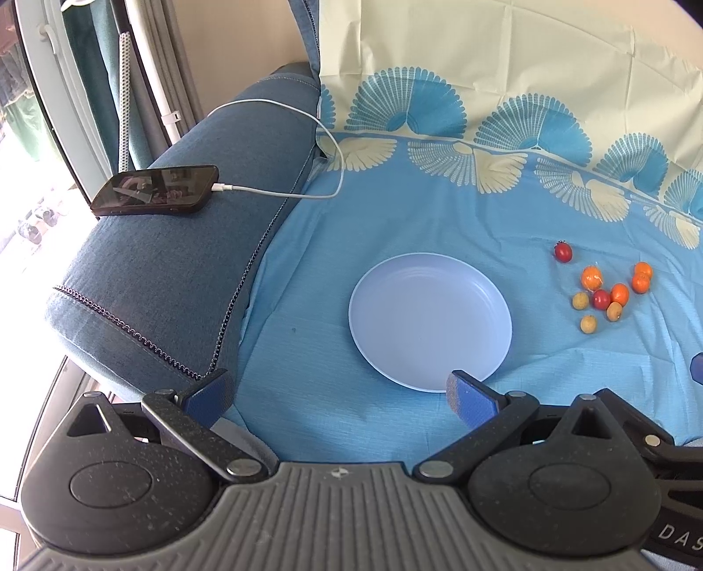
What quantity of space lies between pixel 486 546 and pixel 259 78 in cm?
104.1

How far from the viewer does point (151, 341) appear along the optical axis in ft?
0.82

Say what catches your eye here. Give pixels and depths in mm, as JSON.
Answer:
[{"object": "phone", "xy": [156, 190], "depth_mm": 312}]

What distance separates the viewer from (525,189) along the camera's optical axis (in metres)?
0.55

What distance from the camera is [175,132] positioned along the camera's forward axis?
0.68 metres

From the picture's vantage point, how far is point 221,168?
371 millimetres

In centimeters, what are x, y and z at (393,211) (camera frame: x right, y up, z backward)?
(8.2, 13.4, -51.6)

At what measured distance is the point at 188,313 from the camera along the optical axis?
0.964 ft

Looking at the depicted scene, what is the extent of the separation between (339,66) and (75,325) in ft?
2.07

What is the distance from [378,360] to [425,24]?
62.9cm

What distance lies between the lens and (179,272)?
0.29 m

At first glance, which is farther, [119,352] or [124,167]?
[124,167]

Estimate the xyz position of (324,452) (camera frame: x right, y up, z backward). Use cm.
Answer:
(-1.8, -15.9, -30.1)

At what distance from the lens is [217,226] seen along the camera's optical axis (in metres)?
0.34

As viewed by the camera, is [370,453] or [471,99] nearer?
[370,453]

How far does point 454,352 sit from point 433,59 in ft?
1.85

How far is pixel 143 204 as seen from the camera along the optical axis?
0.30 meters

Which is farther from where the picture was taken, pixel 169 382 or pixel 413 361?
pixel 413 361
